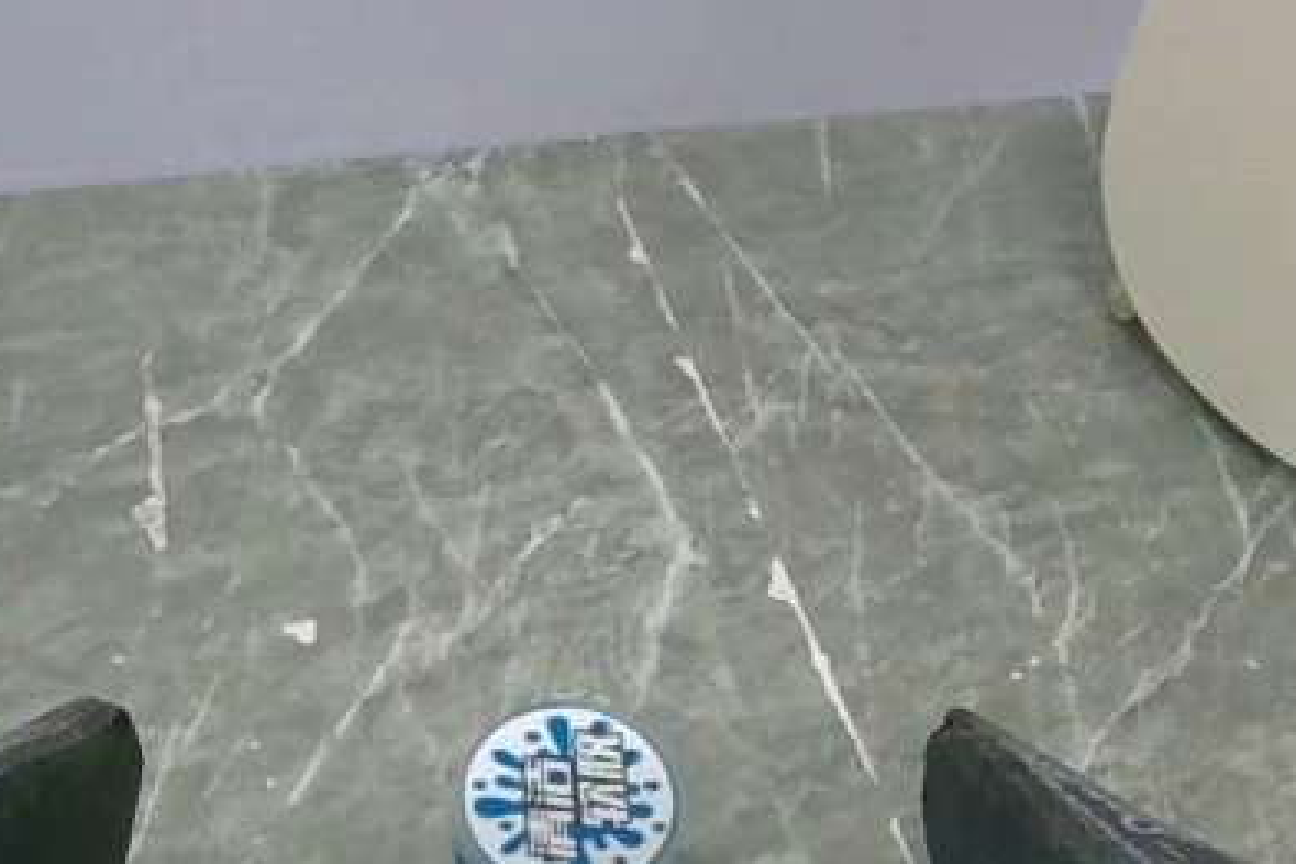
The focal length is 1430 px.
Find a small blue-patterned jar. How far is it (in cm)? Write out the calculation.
Position in the image: (568, 799)
Endpoints: (456, 852), (677, 852)
Span in pixels = 677 − 456 = 221 px
Real span ≈ 6.0 cm
Depth = focal length × real span / span in pixels = 1430 × 6.0 / 221 = 38.8 cm
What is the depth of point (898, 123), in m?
0.734
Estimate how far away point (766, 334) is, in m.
0.625
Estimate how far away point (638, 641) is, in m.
0.516
